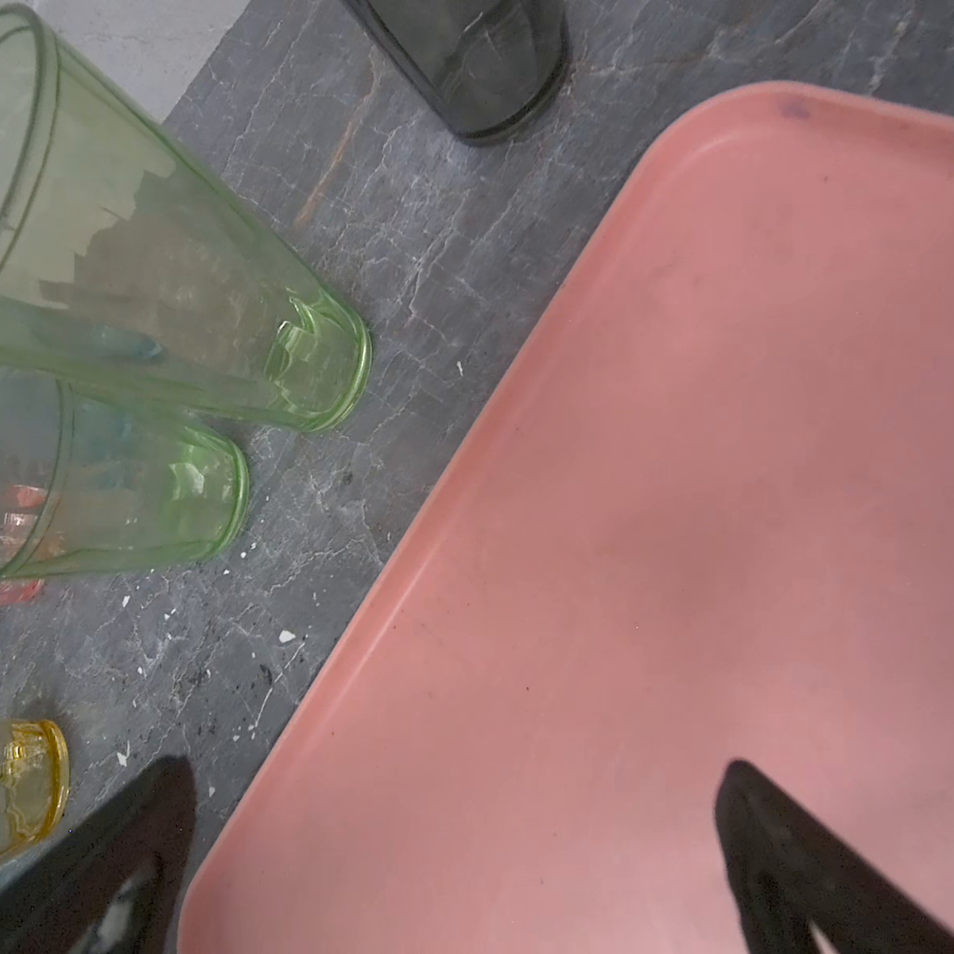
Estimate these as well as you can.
<question>Relative to the gripper's fingertips, what are the x, y and z of the green tumbler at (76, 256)? Camera axes x forward, y left, z up; units m.</question>
<answer>(0.037, 0.092, 0.101)</answer>
